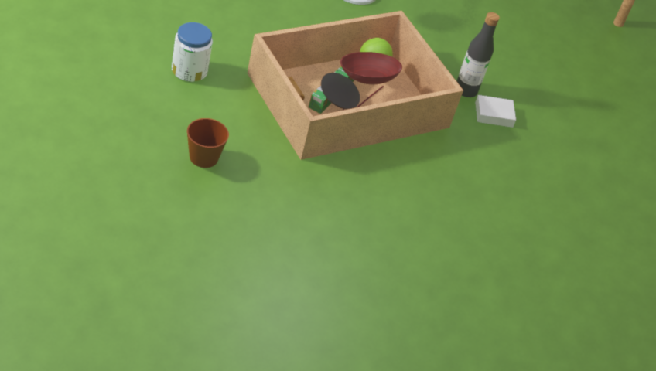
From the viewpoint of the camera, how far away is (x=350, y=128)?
2.646 m

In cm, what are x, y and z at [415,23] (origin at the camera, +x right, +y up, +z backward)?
(22.9, 42.3, -308.0)

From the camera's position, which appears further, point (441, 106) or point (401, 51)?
point (401, 51)

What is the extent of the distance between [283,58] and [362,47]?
19.0cm

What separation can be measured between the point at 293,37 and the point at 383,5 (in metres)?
0.420

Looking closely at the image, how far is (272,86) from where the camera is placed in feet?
8.856

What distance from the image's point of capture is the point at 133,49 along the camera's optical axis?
110.10 inches

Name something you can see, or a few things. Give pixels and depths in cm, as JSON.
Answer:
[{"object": "box", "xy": [495, 111], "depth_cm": 285.3}, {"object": "jar", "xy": [192, 52], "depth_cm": 268.5}]

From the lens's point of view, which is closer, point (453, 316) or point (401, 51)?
point (453, 316)

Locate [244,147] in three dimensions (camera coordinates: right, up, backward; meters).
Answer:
(-0.186, 0.086, -2.639)

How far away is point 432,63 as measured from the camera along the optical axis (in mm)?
2808

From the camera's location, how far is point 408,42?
2.882 metres

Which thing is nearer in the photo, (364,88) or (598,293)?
(598,293)

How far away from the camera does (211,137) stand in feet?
8.509

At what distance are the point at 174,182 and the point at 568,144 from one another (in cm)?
97.6

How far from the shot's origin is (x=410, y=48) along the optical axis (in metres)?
2.881

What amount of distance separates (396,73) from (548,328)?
67.7 cm

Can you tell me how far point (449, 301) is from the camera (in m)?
2.440
